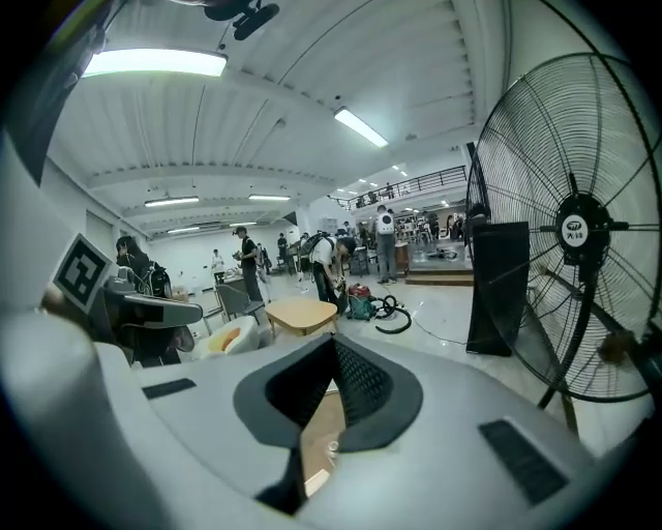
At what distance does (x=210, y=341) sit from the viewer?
146.0 centimetres

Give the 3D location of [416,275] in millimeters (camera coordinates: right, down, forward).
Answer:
(1729, 391, 3095)

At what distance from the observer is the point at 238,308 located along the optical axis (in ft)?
5.973

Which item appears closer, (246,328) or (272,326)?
(246,328)

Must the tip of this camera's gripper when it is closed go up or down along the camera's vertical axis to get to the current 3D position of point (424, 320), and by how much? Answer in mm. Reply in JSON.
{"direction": "down", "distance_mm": 725}

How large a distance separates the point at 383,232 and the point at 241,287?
281.2 centimetres

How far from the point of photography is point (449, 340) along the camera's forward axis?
1245mm

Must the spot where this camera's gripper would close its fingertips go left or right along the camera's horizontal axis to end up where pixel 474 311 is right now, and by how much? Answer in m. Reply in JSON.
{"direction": "right", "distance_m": 1.092}

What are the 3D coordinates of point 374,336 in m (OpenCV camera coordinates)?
(0.450, 0.900, 1.627)

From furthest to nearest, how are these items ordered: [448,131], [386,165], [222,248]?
[222,248]
[386,165]
[448,131]

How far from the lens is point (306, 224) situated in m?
5.223

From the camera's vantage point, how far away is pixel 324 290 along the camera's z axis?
7.376 ft

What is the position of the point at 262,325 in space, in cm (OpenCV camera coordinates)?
(-119.8, 111.7, 230.6)

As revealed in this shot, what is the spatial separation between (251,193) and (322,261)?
141.40 inches

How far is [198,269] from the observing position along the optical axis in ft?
16.745

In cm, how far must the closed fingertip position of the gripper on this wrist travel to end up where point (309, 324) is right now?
130.3

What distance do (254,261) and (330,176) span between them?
303.9cm

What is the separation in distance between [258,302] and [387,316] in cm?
184.1

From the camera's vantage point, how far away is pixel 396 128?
86.69 inches

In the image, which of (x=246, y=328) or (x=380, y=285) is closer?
(x=246, y=328)

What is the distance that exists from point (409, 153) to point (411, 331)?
3498mm

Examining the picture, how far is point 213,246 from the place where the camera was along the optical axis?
5353mm

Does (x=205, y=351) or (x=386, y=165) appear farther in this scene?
(x=386, y=165)

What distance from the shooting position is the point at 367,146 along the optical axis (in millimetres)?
2784

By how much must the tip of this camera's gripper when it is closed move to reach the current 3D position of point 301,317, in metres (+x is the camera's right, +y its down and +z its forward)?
(-0.319, 0.525, 1.329)

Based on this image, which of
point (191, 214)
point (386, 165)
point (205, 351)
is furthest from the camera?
point (191, 214)

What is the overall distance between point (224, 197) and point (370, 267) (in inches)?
188.65
